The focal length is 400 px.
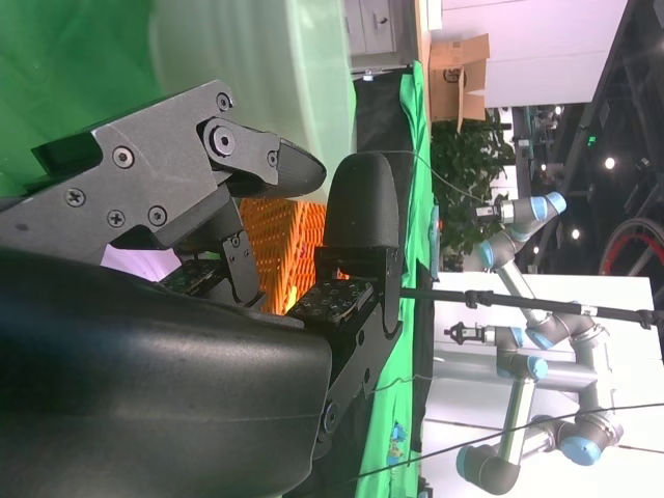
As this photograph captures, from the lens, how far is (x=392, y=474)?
874mm

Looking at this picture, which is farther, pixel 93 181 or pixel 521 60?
pixel 521 60

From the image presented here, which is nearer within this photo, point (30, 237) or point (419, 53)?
point (30, 237)

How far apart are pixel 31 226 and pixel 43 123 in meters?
0.19

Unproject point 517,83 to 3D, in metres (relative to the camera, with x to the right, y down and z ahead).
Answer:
(1.150, -1.050, 2.555)

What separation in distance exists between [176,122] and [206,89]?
0.051ft

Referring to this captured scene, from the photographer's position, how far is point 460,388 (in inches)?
74.10

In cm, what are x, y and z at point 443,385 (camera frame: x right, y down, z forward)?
(50.5, 65.4, 190.9)

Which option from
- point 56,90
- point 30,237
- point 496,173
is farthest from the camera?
point 496,173

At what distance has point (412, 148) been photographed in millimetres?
1171

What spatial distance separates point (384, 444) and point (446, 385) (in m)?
1.16

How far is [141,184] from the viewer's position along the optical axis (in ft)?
0.32

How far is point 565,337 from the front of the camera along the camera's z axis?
1.63 metres

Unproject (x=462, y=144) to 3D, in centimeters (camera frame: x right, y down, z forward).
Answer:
(138.3, -114.1, 445.0)

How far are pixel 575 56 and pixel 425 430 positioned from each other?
2282mm

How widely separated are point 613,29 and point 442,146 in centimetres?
228.0

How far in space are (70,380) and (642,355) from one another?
2165 mm

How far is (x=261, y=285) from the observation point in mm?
337

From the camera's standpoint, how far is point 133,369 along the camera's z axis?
6.7 cm

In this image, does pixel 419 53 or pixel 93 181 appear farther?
pixel 419 53

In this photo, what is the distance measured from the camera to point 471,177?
448.5 centimetres

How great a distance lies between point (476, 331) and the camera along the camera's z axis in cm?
151.0

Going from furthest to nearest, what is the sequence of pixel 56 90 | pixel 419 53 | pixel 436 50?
pixel 436 50 > pixel 419 53 > pixel 56 90
